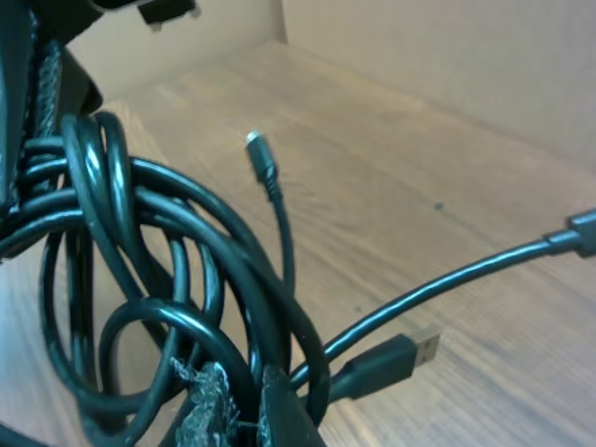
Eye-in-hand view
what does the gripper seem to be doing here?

handling a bundle of cables

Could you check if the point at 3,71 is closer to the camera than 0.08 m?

No.

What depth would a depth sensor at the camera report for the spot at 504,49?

0.545 m.

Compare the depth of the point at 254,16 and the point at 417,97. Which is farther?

The point at 254,16.

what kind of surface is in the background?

it's a brown surface that looks like wood grain.

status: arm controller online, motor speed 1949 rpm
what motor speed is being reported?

the motor speed is reported as 1949 rpm.

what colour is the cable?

black

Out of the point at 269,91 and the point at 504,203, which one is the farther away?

The point at 269,91.

